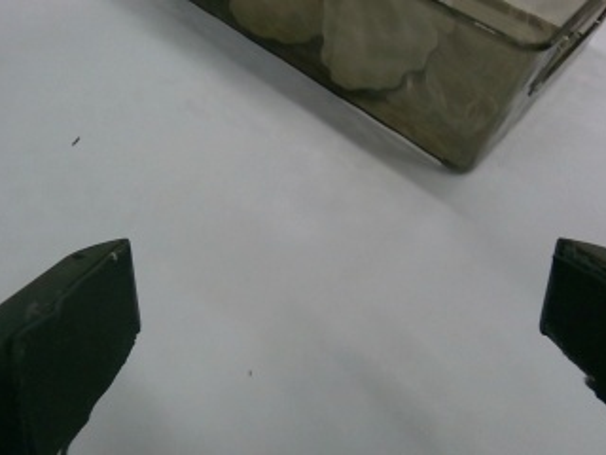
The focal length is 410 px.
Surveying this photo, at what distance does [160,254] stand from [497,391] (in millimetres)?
154

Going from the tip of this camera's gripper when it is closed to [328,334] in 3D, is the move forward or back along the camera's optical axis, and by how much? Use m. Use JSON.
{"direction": "forward", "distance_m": 0.060}

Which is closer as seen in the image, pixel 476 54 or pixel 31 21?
pixel 476 54

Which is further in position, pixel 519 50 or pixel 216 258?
pixel 216 258

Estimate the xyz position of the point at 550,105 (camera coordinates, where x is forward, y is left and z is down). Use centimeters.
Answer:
(23.4, -14.1, -7.0)

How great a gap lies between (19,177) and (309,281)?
0.161 meters

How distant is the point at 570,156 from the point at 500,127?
2.37 inches

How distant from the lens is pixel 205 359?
0.167 m

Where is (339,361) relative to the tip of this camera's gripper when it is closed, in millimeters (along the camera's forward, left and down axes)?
(54, -6, 48)

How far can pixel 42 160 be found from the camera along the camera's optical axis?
217 millimetres

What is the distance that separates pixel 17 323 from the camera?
5.8 centimetres

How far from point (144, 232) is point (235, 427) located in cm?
9.7

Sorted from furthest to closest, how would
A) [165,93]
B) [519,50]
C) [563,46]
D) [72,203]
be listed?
[165,93]
[72,203]
[563,46]
[519,50]

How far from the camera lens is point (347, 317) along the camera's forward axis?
17.5cm

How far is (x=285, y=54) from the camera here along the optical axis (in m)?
0.244

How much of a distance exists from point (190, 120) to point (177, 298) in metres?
0.104

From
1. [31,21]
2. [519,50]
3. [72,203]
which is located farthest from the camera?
[31,21]

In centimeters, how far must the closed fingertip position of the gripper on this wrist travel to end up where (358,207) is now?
9.2

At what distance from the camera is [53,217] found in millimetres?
200

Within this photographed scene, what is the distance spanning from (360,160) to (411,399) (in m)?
0.117

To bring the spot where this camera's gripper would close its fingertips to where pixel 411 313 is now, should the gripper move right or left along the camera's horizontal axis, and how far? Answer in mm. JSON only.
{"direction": "right", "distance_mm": 38}

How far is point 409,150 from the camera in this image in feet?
0.714

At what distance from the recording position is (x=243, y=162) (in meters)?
0.215

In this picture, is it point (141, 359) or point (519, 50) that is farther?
point (141, 359)

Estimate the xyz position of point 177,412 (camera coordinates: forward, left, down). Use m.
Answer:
(0.158, 0.048, 0.071)

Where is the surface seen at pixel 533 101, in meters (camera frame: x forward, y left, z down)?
(0.222, -0.125, -0.068)

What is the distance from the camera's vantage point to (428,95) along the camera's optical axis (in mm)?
186
